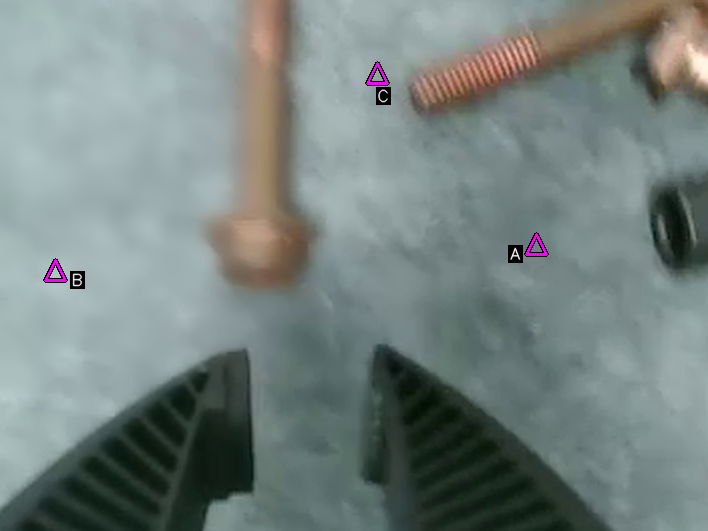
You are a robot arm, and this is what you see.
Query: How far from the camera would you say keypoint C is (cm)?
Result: About 20.1 centimeters.
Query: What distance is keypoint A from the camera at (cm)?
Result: The depth is 18.8 centimeters.
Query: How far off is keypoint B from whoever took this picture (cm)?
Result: About 18.6 centimeters.
